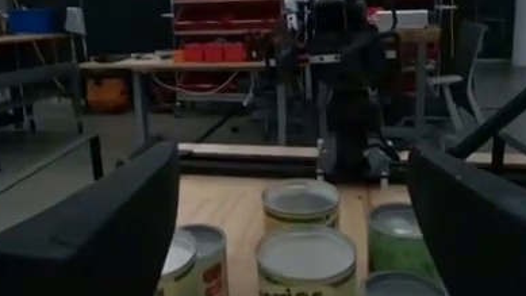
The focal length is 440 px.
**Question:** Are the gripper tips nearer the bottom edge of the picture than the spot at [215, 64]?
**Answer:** Yes.

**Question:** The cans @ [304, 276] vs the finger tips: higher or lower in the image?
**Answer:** Lower.

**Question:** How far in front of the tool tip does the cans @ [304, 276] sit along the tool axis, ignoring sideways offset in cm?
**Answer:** 11.8 cm.

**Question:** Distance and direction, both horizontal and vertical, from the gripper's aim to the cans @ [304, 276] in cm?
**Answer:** Right 1.5 cm / down 14.4 cm.

